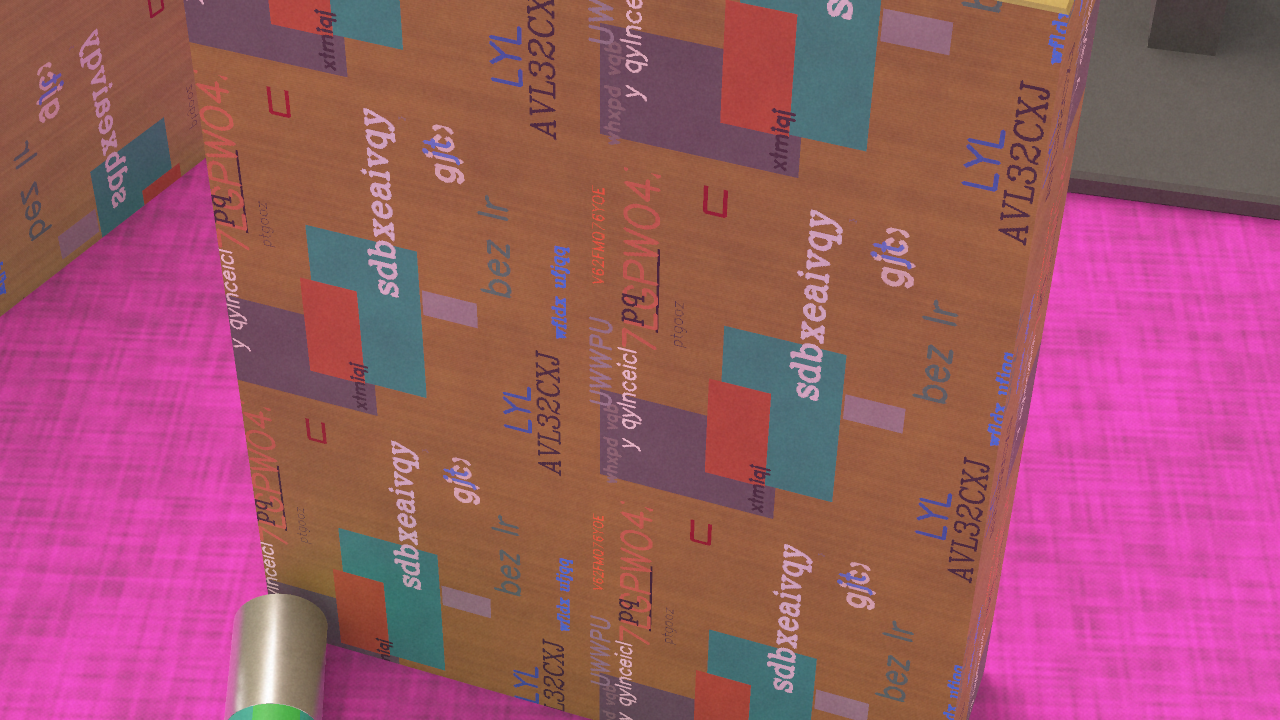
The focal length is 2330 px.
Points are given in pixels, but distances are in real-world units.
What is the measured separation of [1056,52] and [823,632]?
0.618 feet

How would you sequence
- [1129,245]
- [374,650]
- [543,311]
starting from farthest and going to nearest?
[1129,245], [374,650], [543,311]

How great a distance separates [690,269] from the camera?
0.523 metres

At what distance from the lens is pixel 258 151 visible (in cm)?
54.5

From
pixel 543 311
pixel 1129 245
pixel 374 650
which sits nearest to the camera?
pixel 543 311

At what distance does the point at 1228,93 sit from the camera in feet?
2.783

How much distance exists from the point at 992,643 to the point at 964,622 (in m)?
0.103

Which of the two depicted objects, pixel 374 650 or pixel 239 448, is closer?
pixel 374 650

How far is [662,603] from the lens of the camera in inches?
23.69

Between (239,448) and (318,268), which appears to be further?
(239,448)

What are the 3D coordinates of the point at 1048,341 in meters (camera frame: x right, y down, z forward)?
(0.133, -0.006, 0.762)

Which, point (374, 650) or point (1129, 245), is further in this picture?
point (1129, 245)

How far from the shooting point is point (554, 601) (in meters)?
0.616

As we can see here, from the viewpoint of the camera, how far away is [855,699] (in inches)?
23.64

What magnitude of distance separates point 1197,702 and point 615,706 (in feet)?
0.535

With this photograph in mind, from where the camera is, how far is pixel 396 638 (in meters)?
0.650

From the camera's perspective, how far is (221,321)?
0.765 m

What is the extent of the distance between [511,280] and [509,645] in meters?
0.132

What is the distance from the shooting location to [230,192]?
1.829 feet

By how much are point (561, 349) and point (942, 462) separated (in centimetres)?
9.4

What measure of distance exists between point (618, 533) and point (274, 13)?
0.160 metres

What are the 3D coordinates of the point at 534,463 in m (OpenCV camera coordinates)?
(-0.026, 0.026, 0.583)

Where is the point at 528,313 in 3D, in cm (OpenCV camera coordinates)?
(-2.6, -1.1, 55.0)
